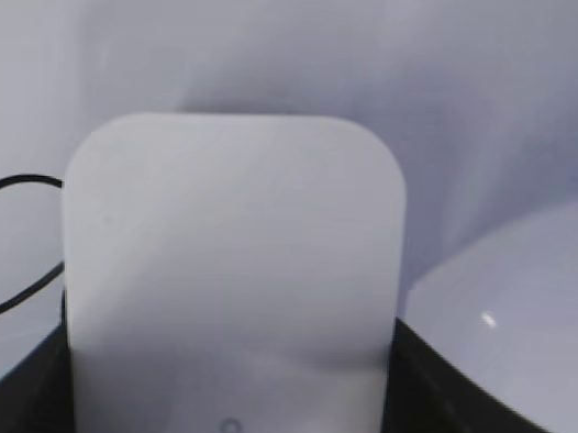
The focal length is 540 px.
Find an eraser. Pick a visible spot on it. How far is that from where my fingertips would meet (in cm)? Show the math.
Where the fingertips would meet: pixel (229, 348), depth ≈ 12.1 cm
Eraser: pixel (232, 243), depth ≈ 9.5 cm
Forward = object depth − fingertip depth = 9.5 − 12.1 = -2.6 cm
Right of the fingertips ≈ 0.1 cm
Down from the fingertips ≈ -2.4 cm
Straight-line distance = √(forward² + right² + down²) = √((-2.6)² + 0.1² + (-2.4)²) = 3.5 cm
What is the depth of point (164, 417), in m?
0.10
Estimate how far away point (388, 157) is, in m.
0.09
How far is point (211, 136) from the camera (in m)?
0.09
